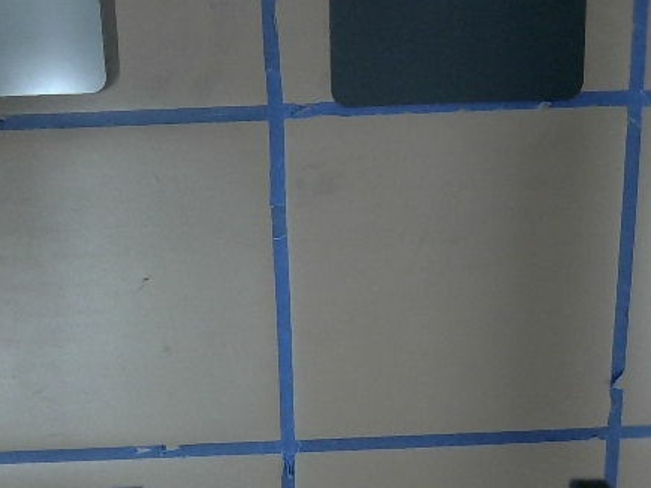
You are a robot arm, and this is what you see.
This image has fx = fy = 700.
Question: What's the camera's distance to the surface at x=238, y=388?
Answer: about 49.7 centimetres

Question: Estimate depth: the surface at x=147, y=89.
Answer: about 45.3 centimetres

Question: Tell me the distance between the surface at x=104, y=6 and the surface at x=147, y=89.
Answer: about 5.7 centimetres

